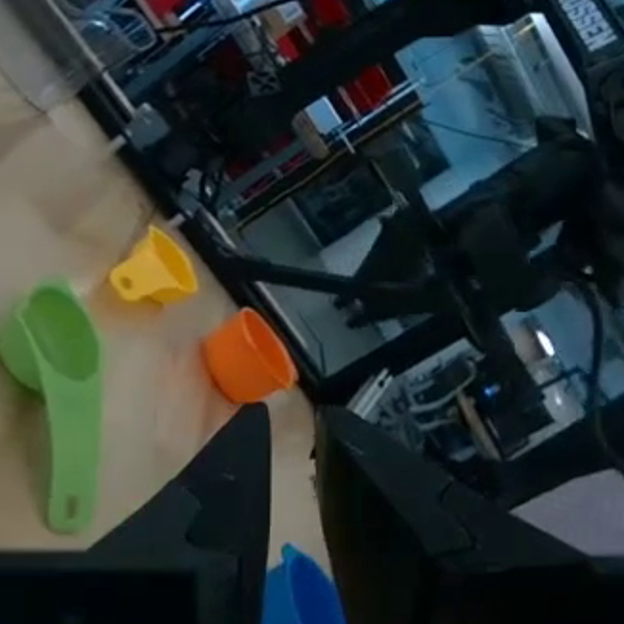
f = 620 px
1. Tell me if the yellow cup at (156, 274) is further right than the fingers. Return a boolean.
False
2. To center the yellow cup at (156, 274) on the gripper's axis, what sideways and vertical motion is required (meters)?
left: 0.082 and down: 0.077
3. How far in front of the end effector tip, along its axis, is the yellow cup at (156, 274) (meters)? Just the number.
0.393
